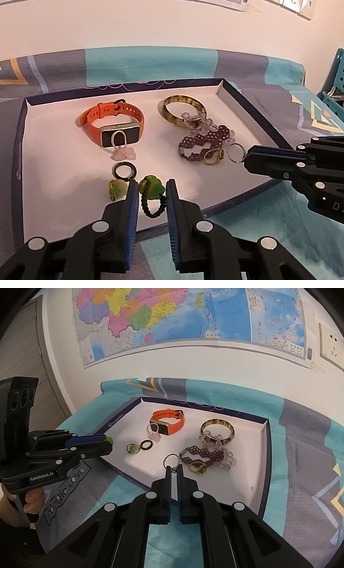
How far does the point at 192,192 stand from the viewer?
202 millimetres

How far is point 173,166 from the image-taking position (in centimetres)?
22.1

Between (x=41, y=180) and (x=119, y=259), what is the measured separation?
147mm

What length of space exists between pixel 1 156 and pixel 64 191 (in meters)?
0.090

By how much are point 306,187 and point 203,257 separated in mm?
98

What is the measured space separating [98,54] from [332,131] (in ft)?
1.575

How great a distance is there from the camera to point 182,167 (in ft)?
0.729

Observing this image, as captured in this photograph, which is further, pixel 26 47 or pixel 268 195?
pixel 26 47

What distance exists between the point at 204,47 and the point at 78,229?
37.9 cm

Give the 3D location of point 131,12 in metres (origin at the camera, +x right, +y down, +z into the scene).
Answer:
(-0.061, -0.202, 0.288)

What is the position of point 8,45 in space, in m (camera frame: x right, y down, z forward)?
(-0.247, -0.144, 0.227)

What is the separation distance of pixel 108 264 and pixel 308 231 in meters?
0.226

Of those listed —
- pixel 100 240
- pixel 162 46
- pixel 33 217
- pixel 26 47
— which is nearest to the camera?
pixel 100 240

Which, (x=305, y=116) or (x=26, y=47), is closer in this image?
(x=26, y=47)

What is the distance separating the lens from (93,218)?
6.29 inches

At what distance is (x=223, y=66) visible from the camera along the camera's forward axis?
1.366ft

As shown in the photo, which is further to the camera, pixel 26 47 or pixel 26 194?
pixel 26 47

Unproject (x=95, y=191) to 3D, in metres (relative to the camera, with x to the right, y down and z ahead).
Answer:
(-0.069, 0.047, 0.179)

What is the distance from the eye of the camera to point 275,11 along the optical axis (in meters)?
0.390

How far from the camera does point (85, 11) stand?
25.5cm

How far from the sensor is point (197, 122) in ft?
0.866

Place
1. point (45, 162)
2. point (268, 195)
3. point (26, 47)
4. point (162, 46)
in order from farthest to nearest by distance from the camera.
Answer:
point (162, 46) → point (26, 47) → point (268, 195) → point (45, 162)

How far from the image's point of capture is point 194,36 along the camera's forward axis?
0.365 meters
